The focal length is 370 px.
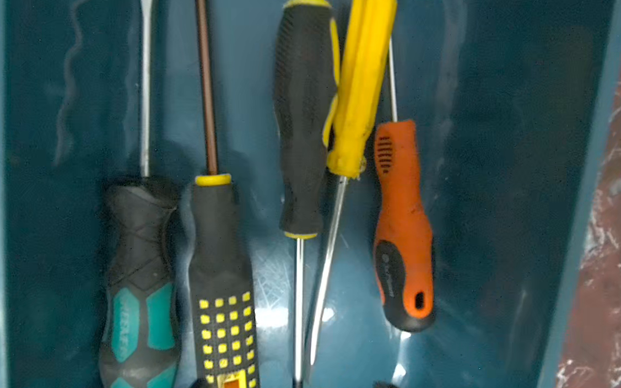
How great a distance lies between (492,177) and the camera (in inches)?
5.82

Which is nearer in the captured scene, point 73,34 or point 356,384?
point 73,34

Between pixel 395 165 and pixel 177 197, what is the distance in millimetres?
87

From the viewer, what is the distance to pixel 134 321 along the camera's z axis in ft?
0.438

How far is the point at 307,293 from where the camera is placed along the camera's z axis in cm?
17.2

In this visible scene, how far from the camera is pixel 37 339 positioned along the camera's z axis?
0.102 metres

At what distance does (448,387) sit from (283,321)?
0.076 m

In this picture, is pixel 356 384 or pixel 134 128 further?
pixel 356 384

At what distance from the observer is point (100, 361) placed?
0.136 meters

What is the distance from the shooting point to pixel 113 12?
0.408ft

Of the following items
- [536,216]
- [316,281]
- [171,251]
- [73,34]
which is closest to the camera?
[73,34]

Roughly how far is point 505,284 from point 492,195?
0.102 ft

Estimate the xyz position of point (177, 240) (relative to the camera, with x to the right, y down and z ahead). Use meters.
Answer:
(-0.055, 0.018, 0.151)

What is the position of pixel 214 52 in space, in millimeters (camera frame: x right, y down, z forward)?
(-39, -53, 148)

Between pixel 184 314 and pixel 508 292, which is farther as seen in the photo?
pixel 184 314

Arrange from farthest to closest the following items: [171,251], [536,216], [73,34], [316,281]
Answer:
[316,281] → [171,251] → [536,216] → [73,34]

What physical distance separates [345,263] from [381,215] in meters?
0.029

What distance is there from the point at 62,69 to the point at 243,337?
4.16 inches

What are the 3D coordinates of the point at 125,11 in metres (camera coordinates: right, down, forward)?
(-0.067, -0.062, 0.132)

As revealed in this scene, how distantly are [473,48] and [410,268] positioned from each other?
0.291ft

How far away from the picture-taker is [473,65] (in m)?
0.158

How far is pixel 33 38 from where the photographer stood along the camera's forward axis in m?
0.089

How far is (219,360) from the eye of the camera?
0.465 feet
